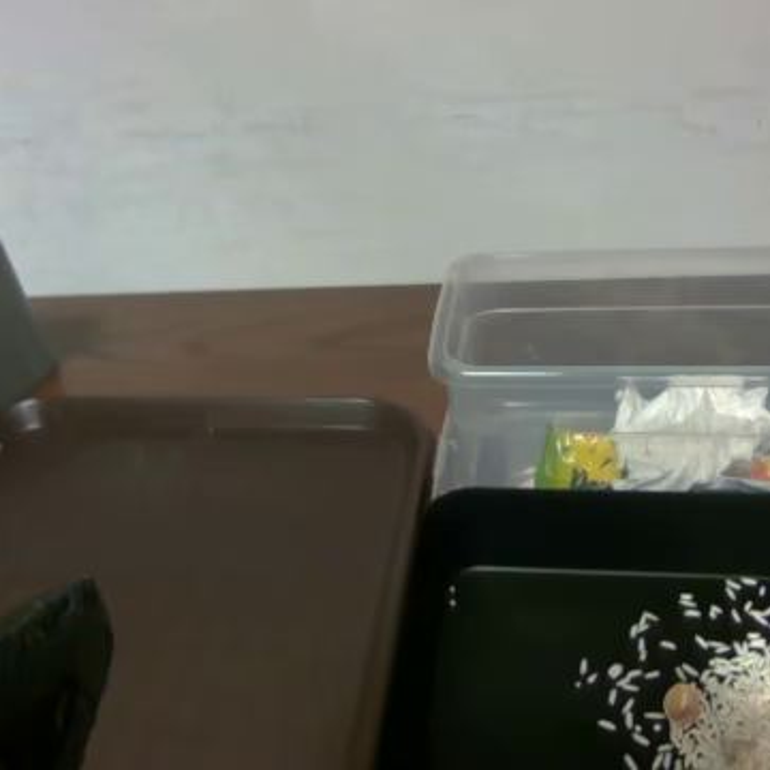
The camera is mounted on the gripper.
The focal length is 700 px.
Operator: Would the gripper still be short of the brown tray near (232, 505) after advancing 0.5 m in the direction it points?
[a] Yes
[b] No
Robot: b
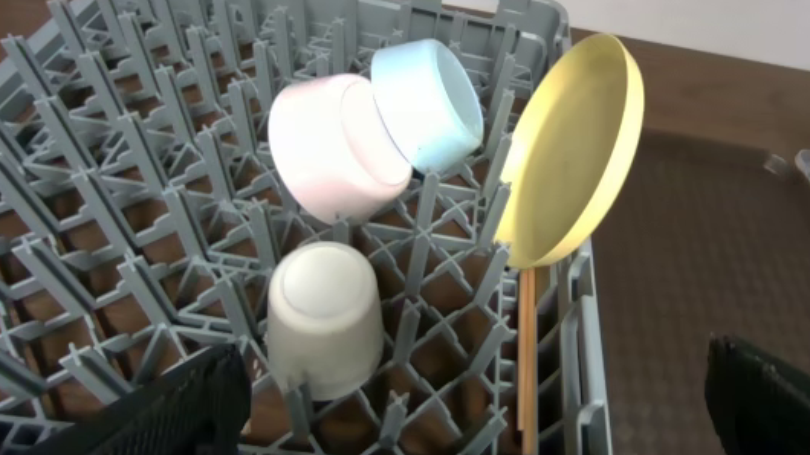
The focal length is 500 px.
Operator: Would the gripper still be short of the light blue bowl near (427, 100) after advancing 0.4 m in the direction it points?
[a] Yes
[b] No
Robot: b
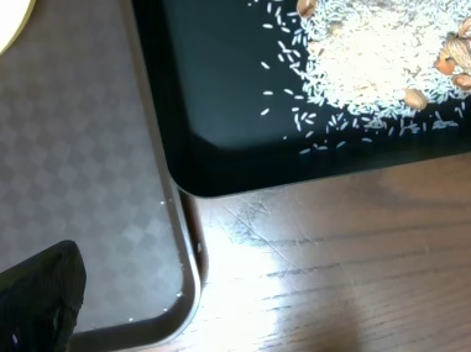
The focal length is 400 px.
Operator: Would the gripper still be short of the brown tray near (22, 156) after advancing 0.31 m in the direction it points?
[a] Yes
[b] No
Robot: b
